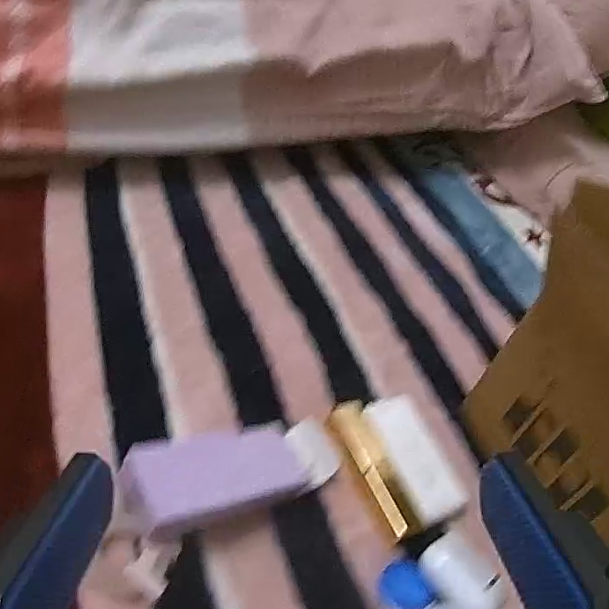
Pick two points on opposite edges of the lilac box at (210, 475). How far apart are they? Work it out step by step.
True span ≈ 4.1 cm
Endpoints: (197, 435), (226, 518)
Apparent span = √((226 - 197)² + (518 - 435)²) = 88 px
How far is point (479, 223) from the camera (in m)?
0.568
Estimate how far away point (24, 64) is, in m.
0.364
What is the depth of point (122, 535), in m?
0.236
